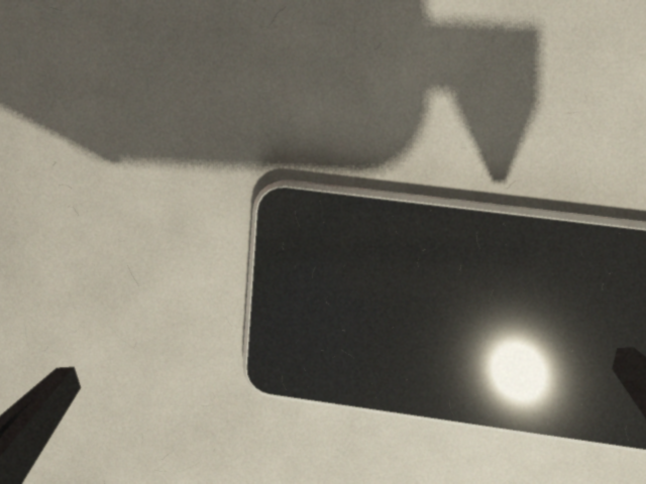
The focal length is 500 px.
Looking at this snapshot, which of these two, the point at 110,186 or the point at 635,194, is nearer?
the point at 635,194

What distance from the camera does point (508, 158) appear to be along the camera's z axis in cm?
15.3

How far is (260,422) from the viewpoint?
0.610ft

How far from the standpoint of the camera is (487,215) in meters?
0.150

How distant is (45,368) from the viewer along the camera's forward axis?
19.6cm

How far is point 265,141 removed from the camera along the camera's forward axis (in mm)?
165

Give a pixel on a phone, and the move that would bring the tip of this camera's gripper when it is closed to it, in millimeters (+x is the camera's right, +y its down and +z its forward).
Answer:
[485,310], offset (46, -4, 54)

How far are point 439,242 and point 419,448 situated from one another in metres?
0.078

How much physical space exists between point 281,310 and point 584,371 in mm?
100

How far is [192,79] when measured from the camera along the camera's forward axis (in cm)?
16.5

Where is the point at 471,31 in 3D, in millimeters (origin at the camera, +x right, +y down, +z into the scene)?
(45, -64, 148)

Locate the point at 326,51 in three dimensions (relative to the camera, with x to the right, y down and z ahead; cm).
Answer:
(0.1, -5.9, 15.6)

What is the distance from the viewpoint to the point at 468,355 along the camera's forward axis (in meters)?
0.160

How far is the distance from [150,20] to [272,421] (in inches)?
5.64

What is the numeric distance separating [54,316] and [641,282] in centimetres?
20.1

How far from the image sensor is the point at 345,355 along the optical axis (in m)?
0.166
